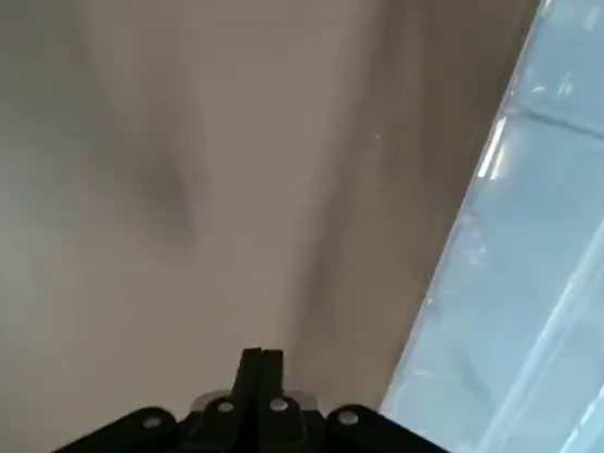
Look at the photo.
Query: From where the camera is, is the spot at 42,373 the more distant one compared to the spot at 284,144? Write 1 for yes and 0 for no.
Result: 1
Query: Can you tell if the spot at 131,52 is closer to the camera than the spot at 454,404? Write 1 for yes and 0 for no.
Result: 1
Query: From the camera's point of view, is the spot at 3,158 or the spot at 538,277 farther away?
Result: the spot at 538,277
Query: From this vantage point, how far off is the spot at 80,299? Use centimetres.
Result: 23.7 cm
